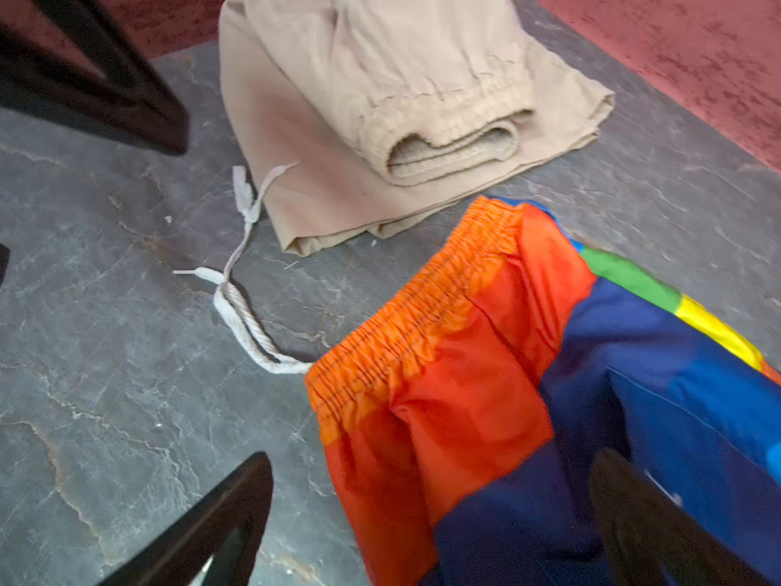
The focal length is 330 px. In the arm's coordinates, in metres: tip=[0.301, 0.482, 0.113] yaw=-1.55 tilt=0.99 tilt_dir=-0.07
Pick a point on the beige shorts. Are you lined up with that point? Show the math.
Beige shorts: pixel (370, 76)
Where the gripper would land, going straight down: (405, 477)
Offset right in the image ≈ -0.034 m
Offset up in the image ≈ 0.253 m
Image right, in the arm's axes = (cos(yaw), sin(yaw)) = (cos(-1.55), sin(-1.55)) = (0.021, -1.000)
Image up, in the arm's axes = (-sin(yaw), cos(yaw)) = (1.000, 0.021)
Move = offset right × image right + offset up × image up = -0.034 × (0.021, -1.000) + 0.253 × (1.000, 0.021) = (0.252, 0.039) m
Target = tip + move = (0.301, 0.482) + (0.252, 0.039) = (0.553, 0.521) m
Distance to move = √(0.252² + 0.039²) = 0.255 m
Lined up (within 0.02 m)? 0.255 ≥ 0.02, so no
